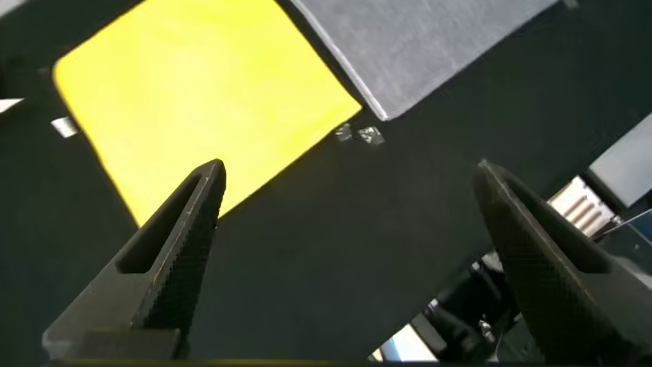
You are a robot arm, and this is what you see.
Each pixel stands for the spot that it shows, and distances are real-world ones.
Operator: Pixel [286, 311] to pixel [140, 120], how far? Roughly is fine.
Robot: About 281 millimeters.
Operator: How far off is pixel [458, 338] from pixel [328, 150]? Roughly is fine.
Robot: About 264 millimeters.
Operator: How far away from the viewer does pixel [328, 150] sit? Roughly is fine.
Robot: About 393 millimeters.
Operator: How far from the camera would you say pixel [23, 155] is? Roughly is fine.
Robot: About 389 millimeters.
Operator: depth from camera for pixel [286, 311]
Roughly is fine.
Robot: About 369 millimeters.
